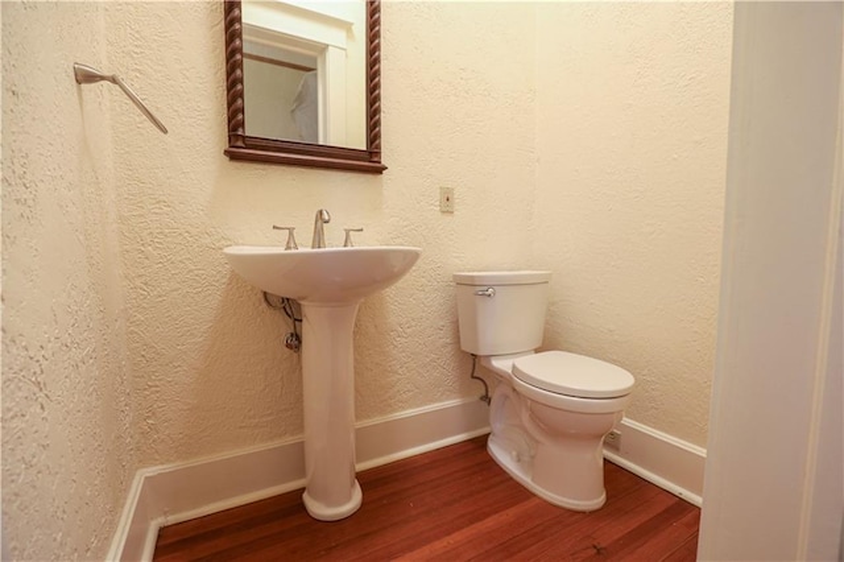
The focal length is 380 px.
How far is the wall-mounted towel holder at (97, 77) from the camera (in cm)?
71.7
